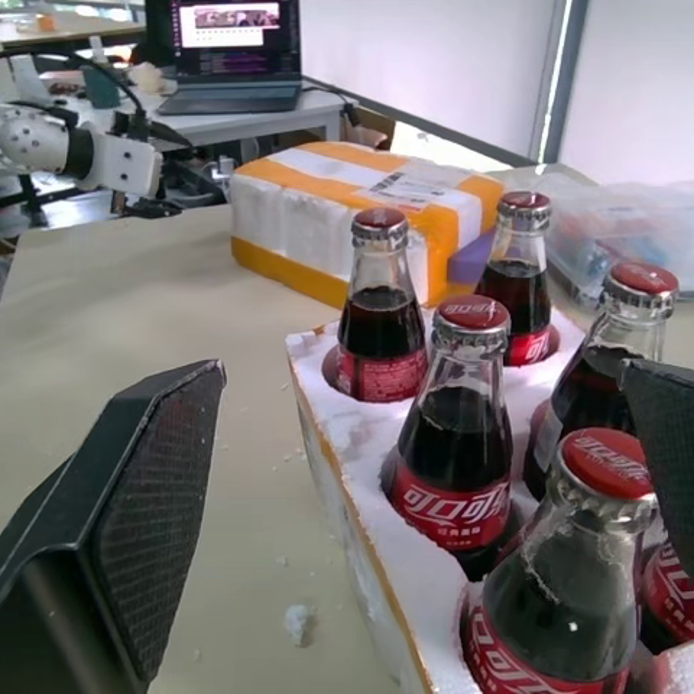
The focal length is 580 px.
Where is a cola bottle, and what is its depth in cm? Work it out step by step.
Position in the image: (448, 466)
Edge pixels: (399, 435), (510, 438)
Apparent size = sqrt((510 - 399)^2 + (438 - 435)^2) = 111 px
Physical size: about 4.5 cm
Distance = focal length * physical size / apparent size = 580 * 4.5 / 111 = 23.5 cm
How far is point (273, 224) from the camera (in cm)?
55.4
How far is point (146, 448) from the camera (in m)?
0.069
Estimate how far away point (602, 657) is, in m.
0.166
